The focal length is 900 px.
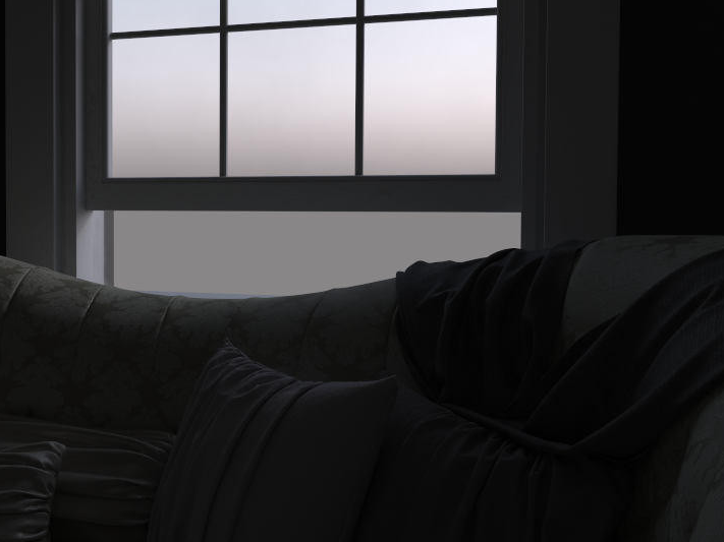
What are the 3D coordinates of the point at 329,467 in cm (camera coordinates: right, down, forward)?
(-6, 34, 159)

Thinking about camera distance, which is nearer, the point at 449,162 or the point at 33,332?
the point at 33,332

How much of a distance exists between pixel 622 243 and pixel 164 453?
105cm

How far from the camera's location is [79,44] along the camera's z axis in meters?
2.76

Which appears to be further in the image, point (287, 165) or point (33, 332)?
point (287, 165)

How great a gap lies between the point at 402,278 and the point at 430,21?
87 cm

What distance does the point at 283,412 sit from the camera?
165cm

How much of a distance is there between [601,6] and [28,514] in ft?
5.90

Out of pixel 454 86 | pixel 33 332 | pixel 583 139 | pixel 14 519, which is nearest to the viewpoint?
pixel 14 519

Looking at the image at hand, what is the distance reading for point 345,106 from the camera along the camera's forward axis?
261cm

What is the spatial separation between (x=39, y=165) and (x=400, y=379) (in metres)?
1.50

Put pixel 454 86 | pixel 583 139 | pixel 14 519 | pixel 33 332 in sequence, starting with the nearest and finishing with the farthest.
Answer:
1. pixel 14 519
2. pixel 33 332
3. pixel 583 139
4. pixel 454 86

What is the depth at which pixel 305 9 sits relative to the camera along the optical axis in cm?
263

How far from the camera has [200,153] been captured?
108 inches

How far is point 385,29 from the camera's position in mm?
2572

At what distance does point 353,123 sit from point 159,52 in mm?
673

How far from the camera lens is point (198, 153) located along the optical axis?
274 centimetres

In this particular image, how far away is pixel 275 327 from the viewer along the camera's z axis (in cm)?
208

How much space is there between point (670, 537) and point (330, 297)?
1071 millimetres

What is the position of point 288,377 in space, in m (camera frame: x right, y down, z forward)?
(-0.14, 0.21, 1.77)

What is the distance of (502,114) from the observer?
8.12 feet

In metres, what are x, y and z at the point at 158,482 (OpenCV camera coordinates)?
(-0.44, 0.46, 1.94)

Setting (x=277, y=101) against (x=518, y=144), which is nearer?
(x=518, y=144)
